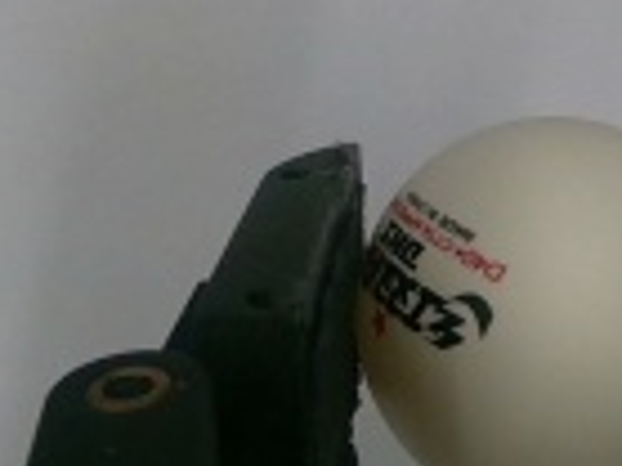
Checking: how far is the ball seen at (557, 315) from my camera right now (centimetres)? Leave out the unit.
7.3
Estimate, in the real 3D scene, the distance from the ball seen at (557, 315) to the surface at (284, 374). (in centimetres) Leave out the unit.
2.1
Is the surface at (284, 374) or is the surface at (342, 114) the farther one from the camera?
surface at (342, 114)
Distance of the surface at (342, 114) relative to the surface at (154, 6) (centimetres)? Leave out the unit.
5.8
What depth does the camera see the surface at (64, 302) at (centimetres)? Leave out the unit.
24.6
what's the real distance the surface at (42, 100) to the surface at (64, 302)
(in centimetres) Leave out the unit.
5.2
